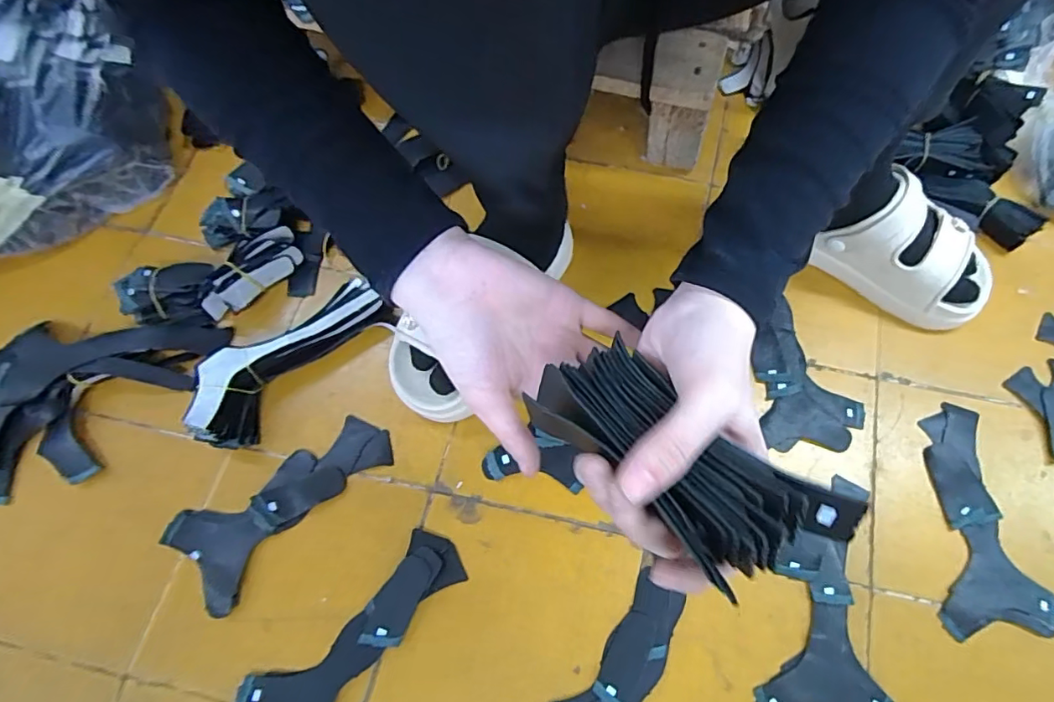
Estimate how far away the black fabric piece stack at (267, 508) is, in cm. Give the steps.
Endpoints: (204, 603), (388, 432)
Real size ≈ 23.0 cm
Size in the image = sqrt((388 - 204)^2 + (603 - 432)^2) = 251 px
Focal length ≈ 530 px
Distance from the camera = focal length * real size / size in the image = 530 * 23.0 / 251 = 48.6 cm
